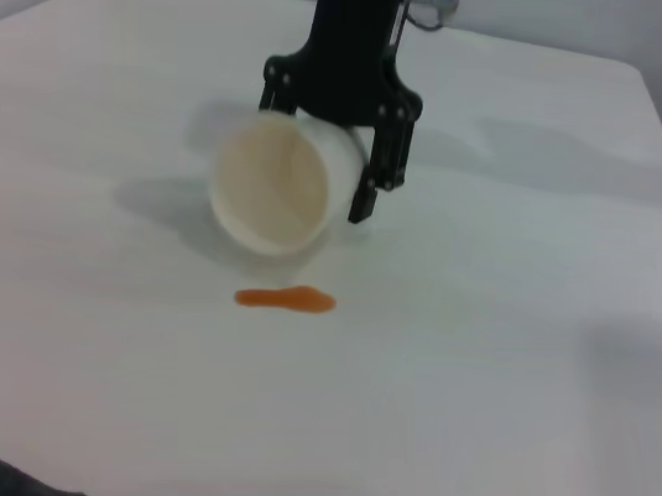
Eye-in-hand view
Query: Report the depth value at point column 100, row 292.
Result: 37.0 centimeters
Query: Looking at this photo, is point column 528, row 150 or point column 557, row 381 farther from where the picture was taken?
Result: point column 528, row 150
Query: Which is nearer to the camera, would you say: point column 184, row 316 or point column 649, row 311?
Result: point column 184, row 316
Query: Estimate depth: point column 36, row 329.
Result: 34.2 centimeters
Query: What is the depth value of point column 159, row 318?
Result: 36.1 centimeters
